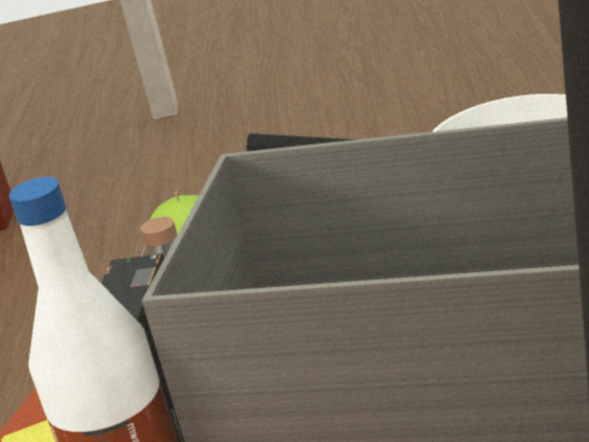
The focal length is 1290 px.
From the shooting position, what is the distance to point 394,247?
96.0 cm

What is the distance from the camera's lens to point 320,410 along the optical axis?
79.9cm

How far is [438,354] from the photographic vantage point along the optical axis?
2.499ft

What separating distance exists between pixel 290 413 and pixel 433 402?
0.296ft

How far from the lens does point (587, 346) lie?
587 millimetres

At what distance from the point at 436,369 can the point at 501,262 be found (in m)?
0.202

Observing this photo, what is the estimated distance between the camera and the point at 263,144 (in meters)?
1.214

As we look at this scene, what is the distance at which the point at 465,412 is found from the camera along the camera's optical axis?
77.9 centimetres

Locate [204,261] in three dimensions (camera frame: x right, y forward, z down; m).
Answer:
(-0.062, 0.887, 0.028)

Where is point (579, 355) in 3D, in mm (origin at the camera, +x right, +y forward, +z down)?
(162, 743, 76)

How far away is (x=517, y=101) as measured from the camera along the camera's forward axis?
1.244m

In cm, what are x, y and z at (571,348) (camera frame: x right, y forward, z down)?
(15.7, 74.2, 7.2)

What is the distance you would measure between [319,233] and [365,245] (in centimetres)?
3.5

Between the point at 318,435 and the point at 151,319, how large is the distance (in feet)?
0.418

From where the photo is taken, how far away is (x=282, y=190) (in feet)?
3.133

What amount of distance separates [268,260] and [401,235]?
106 mm

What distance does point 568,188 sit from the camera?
0.909 meters
